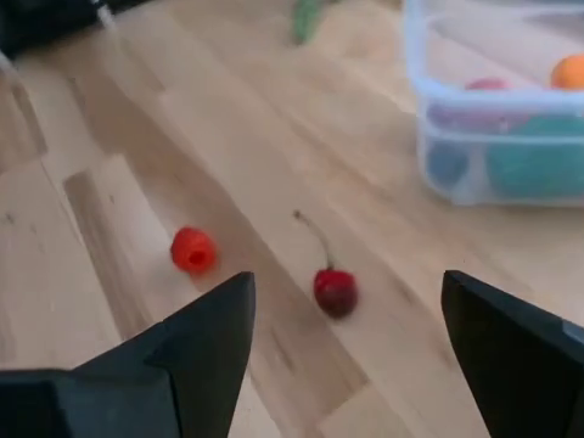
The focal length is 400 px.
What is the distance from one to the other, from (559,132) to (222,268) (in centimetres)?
17.2

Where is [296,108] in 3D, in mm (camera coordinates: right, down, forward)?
(4, -81, 294)

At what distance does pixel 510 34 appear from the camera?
1.014 ft

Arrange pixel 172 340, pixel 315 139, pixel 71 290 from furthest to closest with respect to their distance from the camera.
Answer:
1. pixel 315 139
2. pixel 71 290
3. pixel 172 340

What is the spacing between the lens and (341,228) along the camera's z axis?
221 mm

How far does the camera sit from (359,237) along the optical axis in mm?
215

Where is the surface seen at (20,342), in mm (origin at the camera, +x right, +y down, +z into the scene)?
(-140, 64, 211)

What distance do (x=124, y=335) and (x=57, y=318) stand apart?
4.2 centimetres

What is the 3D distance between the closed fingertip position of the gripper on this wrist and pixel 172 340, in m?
0.06

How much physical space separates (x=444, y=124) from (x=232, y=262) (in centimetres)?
12.8

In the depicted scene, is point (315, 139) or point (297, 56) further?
point (297, 56)

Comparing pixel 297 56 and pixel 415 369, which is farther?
pixel 297 56

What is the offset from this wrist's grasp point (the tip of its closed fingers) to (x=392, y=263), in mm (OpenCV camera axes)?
(35, 4, 94)

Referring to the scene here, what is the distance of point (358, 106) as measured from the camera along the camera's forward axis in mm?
284

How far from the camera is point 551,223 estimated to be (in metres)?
0.20

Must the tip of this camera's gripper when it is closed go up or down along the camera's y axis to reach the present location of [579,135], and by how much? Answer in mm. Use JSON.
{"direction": "up", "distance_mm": 53}

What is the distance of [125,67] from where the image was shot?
36.8 cm

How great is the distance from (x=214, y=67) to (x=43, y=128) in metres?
0.15

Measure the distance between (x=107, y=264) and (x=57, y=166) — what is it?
111mm

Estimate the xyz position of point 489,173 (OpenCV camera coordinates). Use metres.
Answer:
(0.098, -0.023, 0.189)

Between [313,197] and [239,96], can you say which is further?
[239,96]

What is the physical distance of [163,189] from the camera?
0.866 ft

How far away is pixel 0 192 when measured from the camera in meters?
0.29

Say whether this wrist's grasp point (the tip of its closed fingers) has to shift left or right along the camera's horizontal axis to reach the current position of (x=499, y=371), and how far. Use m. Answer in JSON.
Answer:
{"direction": "right", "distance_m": 0.024}

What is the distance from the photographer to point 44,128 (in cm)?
32.9

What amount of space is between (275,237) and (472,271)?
10.6cm

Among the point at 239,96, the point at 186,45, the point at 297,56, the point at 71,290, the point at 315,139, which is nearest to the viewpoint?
the point at 71,290
